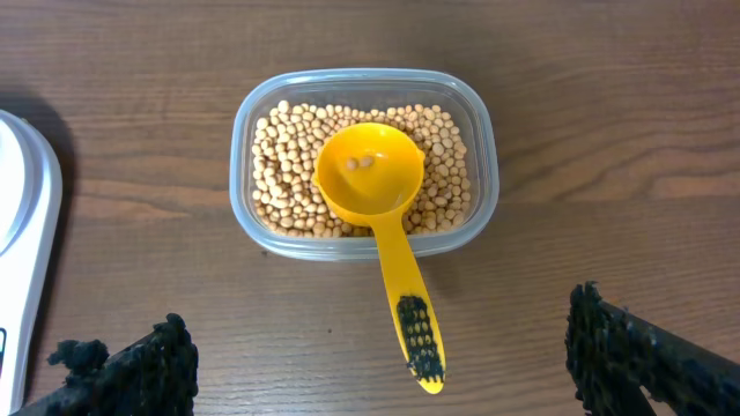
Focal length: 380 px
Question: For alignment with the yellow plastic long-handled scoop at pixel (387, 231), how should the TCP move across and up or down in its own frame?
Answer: 1.1 cm to the right and 2.9 cm down

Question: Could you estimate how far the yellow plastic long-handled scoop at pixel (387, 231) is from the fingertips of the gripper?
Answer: 11.8 cm

